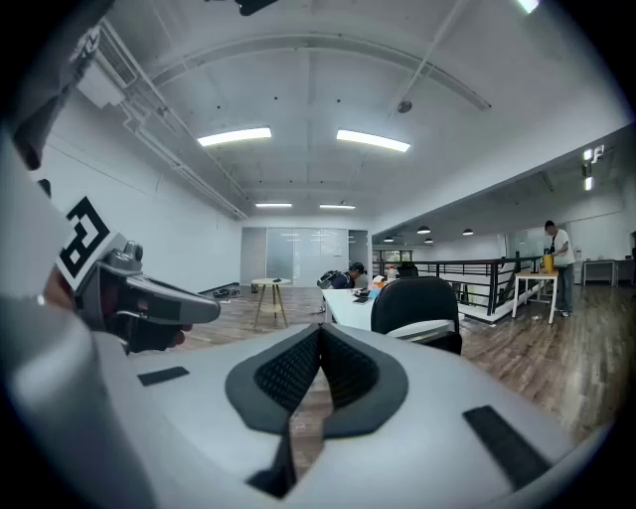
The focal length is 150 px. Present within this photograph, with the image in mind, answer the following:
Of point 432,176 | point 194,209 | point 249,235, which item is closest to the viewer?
point 432,176

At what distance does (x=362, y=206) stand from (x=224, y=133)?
566.8 centimetres

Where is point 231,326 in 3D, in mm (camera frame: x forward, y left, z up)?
(2020, 1402, -1206)

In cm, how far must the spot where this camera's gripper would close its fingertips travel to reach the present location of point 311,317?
275.3

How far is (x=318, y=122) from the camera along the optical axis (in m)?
2.57

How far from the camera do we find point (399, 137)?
2674 mm

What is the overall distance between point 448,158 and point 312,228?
503.6cm

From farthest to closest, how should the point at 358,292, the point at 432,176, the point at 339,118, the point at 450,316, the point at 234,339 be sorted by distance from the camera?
1. the point at 432,176
2. the point at 339,118
3. the point at 234,339
4. the point at 358,292
5. the point at 450,316

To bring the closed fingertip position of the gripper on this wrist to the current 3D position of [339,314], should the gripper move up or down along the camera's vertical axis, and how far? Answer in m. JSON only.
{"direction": "down", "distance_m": 0.280}

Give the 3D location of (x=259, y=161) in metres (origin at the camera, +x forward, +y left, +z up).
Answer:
(3.833, 1.747, 2.582)

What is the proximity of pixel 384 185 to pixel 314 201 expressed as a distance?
2.89 meters

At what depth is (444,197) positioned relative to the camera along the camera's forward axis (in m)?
2.63

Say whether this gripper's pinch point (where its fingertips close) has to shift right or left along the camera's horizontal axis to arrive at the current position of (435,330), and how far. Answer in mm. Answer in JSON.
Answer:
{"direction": "right", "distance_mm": 522}

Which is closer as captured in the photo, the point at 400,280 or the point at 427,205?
the point at 400,280

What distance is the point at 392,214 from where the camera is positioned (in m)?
4.90

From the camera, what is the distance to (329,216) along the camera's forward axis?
6267 mm

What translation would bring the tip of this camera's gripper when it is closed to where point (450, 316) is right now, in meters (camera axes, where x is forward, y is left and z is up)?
(0.420, -0.606, -0.252)

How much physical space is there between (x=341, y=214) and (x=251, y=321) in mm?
5274

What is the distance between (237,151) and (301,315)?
4327 mm

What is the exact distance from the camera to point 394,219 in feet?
15.75

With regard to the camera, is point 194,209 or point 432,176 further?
point 194,209

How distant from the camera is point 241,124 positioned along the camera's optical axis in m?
2.43

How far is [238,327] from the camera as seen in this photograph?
202.1 cm

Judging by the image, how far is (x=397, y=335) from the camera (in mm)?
521

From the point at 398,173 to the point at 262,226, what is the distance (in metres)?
5.49

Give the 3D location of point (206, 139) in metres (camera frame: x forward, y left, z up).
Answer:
(1.799, 1.892, 1.841)
